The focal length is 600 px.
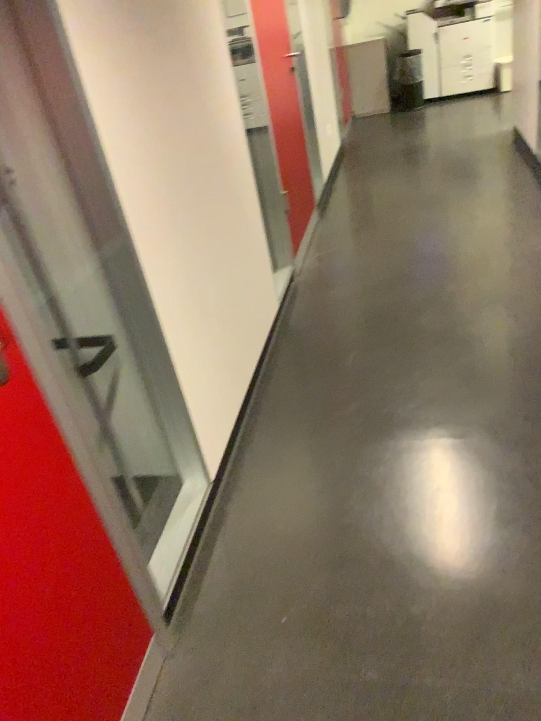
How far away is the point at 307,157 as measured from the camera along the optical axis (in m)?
4.65

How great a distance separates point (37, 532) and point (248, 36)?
2.81 m

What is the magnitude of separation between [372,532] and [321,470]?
1.06ft

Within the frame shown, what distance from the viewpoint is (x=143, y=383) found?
67.3 inches

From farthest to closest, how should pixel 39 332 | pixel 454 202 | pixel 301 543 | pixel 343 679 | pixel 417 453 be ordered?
1. pixel 454 202
2. pixel 417 453
3. pixel 301 543
4. pixel 343 679
5. pixel 39 332

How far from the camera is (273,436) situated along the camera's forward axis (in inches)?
87.6

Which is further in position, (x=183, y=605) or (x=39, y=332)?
(x=183, y=605)

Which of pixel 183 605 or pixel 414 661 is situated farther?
pixel 183 605

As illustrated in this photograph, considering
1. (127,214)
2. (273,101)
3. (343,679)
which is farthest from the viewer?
(273,101)

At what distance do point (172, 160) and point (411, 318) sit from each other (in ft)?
4.58

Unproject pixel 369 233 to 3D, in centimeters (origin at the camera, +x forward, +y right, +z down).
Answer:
(380, 63, -75)

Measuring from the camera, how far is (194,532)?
1.85 meters

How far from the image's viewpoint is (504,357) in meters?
2.37

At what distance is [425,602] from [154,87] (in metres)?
1.61

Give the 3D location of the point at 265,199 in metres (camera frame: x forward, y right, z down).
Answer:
(3.12, -0.02, -0.80)

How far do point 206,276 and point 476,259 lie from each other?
5.65 feet

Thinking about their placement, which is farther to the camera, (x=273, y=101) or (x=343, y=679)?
(x=273, y=101)

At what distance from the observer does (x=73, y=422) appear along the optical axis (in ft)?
3.85

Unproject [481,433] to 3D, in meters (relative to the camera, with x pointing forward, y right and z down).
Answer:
(2.02, 0.72, 0.27)

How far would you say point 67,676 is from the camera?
1.15 m

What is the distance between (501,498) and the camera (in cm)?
176

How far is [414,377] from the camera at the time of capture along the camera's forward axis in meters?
2.37

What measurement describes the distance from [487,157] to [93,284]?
13.2 ft
